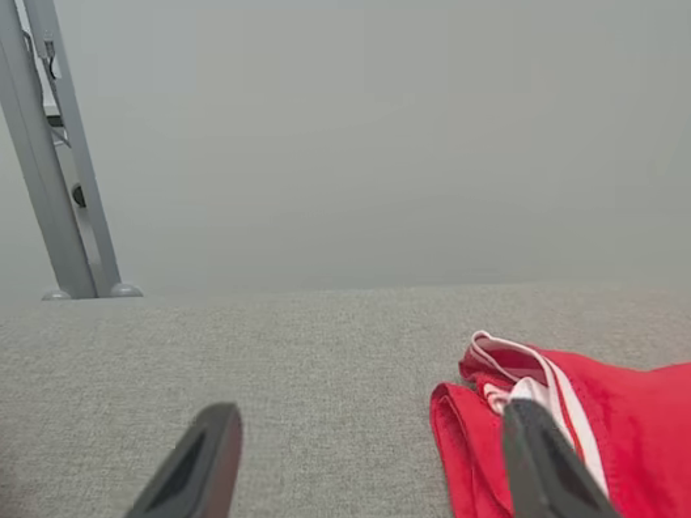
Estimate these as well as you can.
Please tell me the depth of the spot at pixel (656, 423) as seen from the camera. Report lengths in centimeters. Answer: I'd say 24.6 cm.
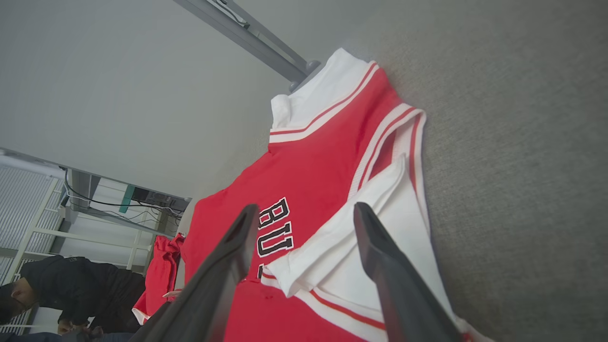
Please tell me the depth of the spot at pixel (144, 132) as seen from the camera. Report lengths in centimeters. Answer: I'd say 84.0 cm.
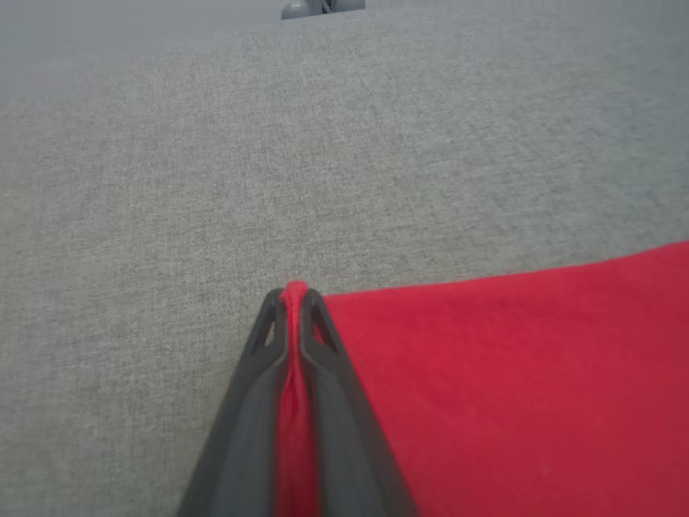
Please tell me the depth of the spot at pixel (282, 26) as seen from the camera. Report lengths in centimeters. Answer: I'd say 20.7 cm.
